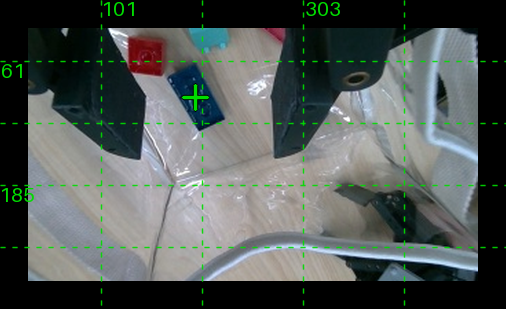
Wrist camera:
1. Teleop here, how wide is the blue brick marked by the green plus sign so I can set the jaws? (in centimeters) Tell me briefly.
roughly 3.2 cm
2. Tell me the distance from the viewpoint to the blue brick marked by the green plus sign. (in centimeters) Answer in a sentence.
It's roughly 29.7 cm from the lens.
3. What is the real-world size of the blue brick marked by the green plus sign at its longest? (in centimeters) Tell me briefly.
6.3 cm or so.
